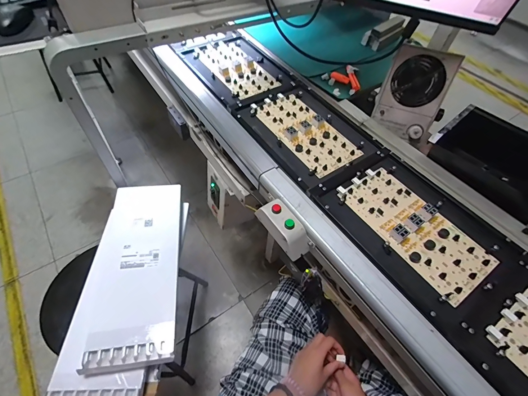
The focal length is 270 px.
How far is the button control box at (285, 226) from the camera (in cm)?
50.5
